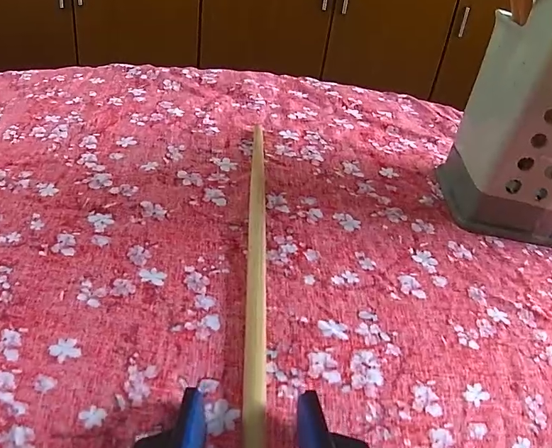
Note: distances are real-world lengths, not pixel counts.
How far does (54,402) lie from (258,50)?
50.90 inches

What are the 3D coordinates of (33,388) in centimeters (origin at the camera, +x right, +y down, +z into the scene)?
(-7.8, 5.0, 11.7)

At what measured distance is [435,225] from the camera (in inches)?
8.28

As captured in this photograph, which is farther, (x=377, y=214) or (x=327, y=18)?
(x=327, y=18)

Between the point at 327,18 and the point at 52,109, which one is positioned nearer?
the point at 52,109

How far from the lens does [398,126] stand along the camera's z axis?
28.1cm

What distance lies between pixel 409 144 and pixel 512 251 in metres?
0.096

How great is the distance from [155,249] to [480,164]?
15.9 centimetres

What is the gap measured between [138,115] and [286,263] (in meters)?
0.142

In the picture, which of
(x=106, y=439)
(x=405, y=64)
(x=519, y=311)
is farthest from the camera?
(x=405, y=64)

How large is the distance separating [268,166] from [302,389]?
126mm

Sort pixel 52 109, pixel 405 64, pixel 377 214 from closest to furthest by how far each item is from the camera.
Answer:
pixel 377 214
pixel 52 109
pixel 405 64

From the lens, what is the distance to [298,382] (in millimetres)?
134

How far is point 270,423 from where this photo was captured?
4.82 inches

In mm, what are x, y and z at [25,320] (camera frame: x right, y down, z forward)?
(-90, 32, 136)

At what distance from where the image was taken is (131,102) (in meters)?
0.264

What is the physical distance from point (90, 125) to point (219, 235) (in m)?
0.123

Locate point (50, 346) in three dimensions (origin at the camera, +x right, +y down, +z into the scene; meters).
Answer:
(-0.077, 0.040, 0.130)

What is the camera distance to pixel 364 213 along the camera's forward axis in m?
0.208

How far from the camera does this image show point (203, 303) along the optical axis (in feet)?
0.505

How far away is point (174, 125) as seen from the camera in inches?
9.70

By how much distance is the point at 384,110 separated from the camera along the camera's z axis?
29.9cm

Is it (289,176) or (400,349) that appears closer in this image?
(400,349)
